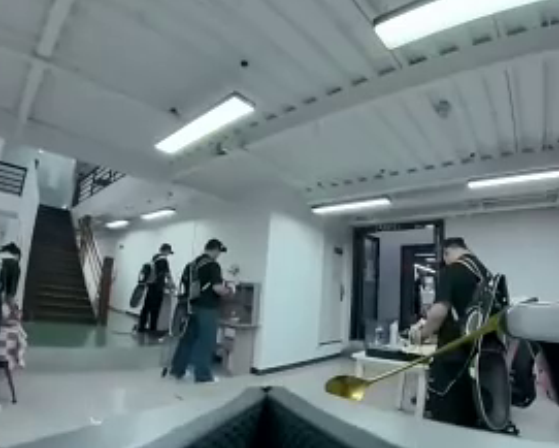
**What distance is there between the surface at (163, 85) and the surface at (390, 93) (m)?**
1.917 m

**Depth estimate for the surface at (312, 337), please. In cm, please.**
509.1 cm

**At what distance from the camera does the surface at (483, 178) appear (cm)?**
326.5 cm

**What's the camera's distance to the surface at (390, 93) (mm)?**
2224 mm

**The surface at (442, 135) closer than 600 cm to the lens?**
yes

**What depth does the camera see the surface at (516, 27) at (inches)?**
63.2 in

